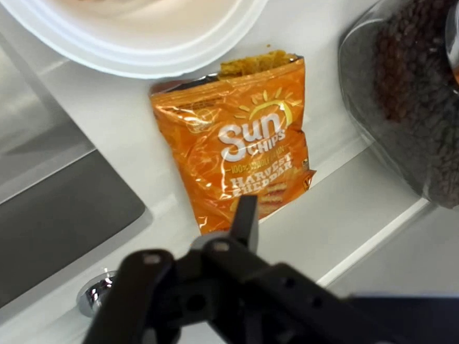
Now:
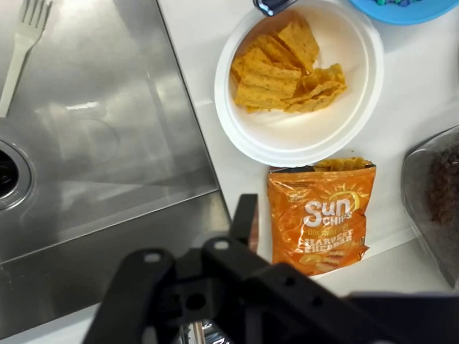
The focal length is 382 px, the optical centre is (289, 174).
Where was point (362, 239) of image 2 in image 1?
[305, 163]
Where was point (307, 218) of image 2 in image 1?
[226, 150]
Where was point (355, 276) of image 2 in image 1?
[306, 210]
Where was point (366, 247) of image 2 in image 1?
[311, 171]
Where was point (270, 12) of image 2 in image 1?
out of view
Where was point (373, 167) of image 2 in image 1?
[300, 60]
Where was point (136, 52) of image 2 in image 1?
out of view
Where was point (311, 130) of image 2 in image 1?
[194, 14]
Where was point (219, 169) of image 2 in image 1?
[70, 106]
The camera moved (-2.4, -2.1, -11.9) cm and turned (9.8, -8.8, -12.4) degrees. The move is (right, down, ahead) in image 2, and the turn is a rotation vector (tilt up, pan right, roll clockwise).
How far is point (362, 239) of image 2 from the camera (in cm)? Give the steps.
Match in image 1: (305, 163)
Lens distortion: small
Without the rotation = (305, 163) rotated by (-9.8, 8.8, 12.4) degrees = (360, 239)
Disparity in x = 360 - 362 = -2 px, too small to triangulate
Depth ≈ 48.2 cm
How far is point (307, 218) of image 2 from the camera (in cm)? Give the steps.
Match in image 1: (226, 150)
Lens distortion: small
Without the rotation = (226, 150) rotated by (-9.8, 8.8, 12.4) degrees = (284, 208)
Disparity in x = 284 - 307 = -23 px
Pixels from centre = 284 - 289 = -5 px
Depth = (focal length · move right - pixels from centre · move ahead) / disparity = (382 · (-2.4) - (-5) · (-11.9)) / (-23) = (-916.8 - 59.5) / (-23) = -976.3 / (-23) = 42.4 cm
